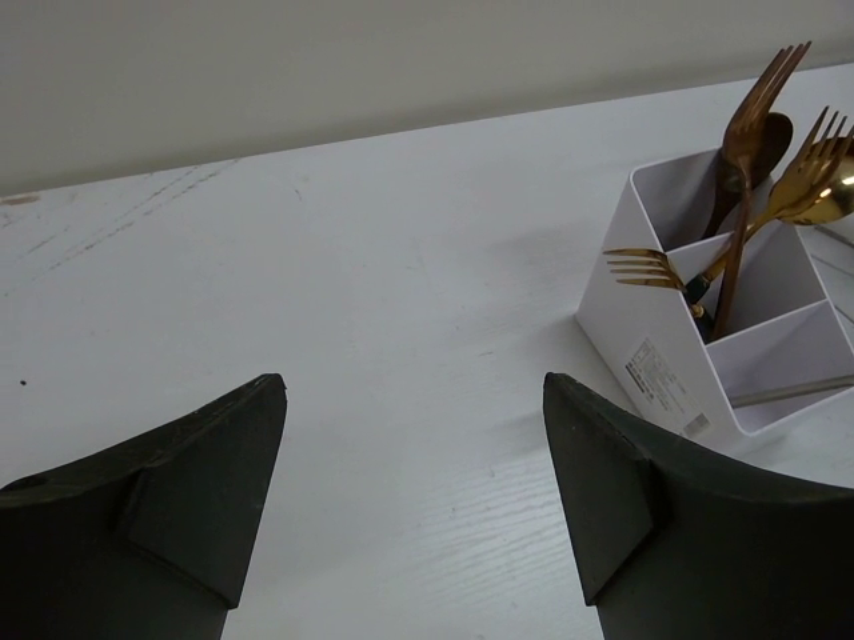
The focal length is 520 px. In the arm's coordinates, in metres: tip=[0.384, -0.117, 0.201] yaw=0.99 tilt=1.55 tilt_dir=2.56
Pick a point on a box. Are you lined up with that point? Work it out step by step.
Box: pixel (663, 347)
Where the gripper would land if it went straight down: (410, 557)
Offset right in the image ≈ 0.147 m
Offset up in the image ≈ 0.100 m
Image right, in the arm's axes = (cos(yaw), sin(yaw)) = (cos(0.99), sin(0.99)) = (0.549, 0.836)
Image up, in the arm's axes = (-sin(yaw), cos(yaw)) = (-0.836, 0.549)
Move = offset right · image right + offset up · image up = 0.147 · (0.549, 0.836) + 0.100 · (-0.836, 0.549) = (-0.003, 0.178) m
New position = tip + move = (0.384, -0.117) + (-0.003, 0.178) = (0.381, 0.061) m
Length of the move = √((-0.003)² + 0.178²) = 0.178 m
Lined up (within 0.02 m)? 0.178 ≥ 0.02, so no
